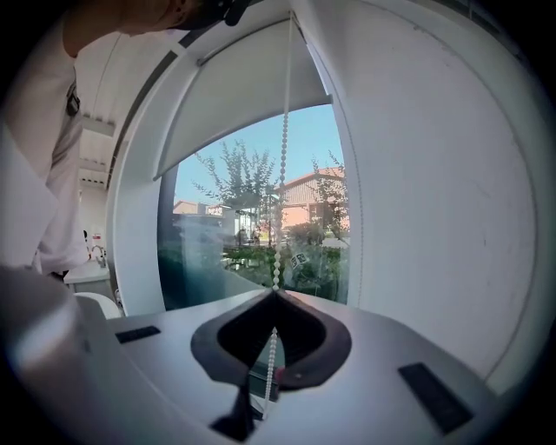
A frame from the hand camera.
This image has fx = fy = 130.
The spot at (301, 102) lies at roughly 22.5 centimeters from the camera.
The spot at (176, 150) lies at roughly 40.2 centimeters from the camera.
The distance separating the spot at (301, 102) and the spot at (176, 150) is roughly 48.5 centimeters.
